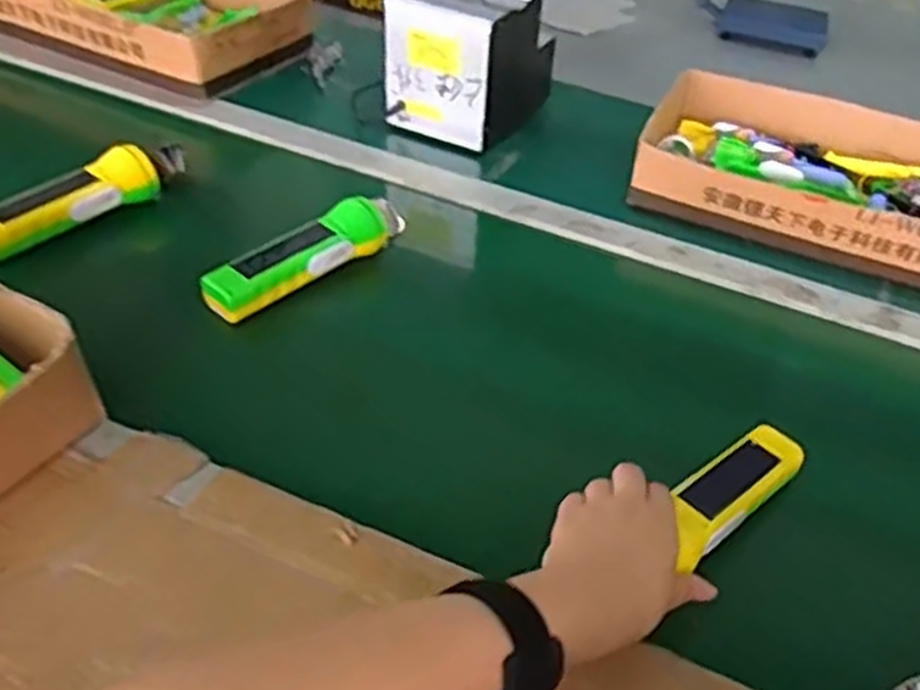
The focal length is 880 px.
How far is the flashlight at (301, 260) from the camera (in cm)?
76.7
